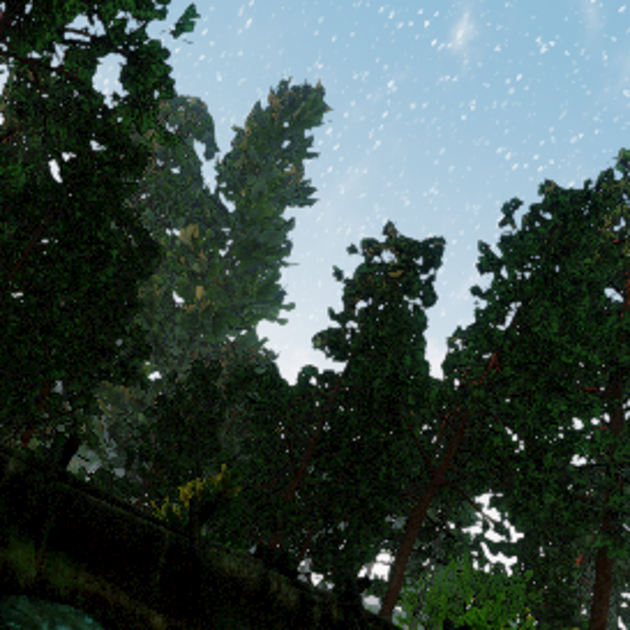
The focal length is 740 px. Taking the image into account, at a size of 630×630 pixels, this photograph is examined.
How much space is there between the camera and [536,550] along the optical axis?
5566 centimetres

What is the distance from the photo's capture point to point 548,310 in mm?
46716

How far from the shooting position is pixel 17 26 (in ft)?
134

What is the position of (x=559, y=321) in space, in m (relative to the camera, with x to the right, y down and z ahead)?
(15.58, 0.99, 50.54)

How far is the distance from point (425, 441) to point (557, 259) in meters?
14.7

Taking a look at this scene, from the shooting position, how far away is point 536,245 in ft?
174

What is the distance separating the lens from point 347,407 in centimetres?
5046

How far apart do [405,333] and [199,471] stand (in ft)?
53.4

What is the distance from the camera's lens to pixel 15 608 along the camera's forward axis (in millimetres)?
5416

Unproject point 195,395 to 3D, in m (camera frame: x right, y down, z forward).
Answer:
(-8.05, 5.56, 48.65)

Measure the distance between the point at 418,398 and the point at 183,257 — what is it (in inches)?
1412

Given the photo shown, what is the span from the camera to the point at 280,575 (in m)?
7.96

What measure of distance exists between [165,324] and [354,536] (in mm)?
41327

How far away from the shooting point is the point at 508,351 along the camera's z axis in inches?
1916

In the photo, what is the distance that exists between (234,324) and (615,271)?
36.7 m

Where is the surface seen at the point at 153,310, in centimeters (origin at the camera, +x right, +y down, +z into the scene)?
(-1656, -5, 7562)

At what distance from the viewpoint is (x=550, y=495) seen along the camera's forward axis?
4335 cm
